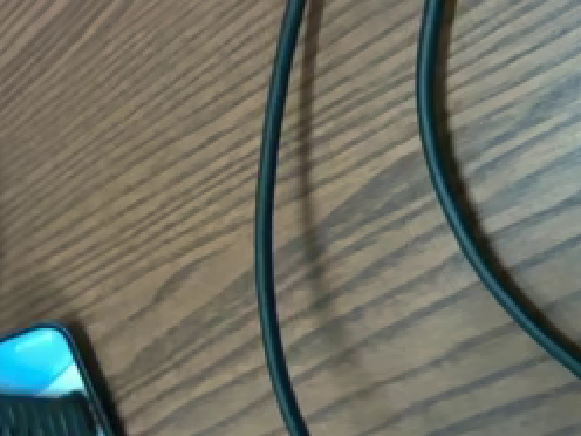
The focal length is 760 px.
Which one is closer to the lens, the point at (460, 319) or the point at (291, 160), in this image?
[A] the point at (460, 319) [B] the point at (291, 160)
[A] the point at (460, 319)
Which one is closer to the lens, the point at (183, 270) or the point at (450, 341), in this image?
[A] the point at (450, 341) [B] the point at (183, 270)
[A] the point at (450, 341)
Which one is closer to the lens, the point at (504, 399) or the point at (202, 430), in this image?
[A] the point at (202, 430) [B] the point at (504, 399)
[B] the point at (504, 399)
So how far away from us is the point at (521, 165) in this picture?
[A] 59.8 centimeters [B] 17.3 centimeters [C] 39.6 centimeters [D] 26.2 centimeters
[B] 17.3 centimeters
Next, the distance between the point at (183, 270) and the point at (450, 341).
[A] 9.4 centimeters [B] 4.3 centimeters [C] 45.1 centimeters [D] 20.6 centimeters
[A] 9.4 centimeters
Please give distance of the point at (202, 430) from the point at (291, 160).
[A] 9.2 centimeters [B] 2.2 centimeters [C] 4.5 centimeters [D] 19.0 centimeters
[A] 9.2 centimeters
